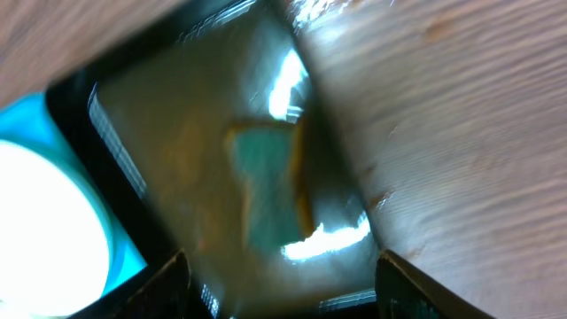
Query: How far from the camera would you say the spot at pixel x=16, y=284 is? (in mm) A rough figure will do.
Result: Approximately 301 millimetres.
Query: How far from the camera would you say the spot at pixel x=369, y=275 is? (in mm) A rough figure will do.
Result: Approximately 245 millimetres.
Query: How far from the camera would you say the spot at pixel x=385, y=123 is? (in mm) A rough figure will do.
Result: Approximately 205 millimetres.
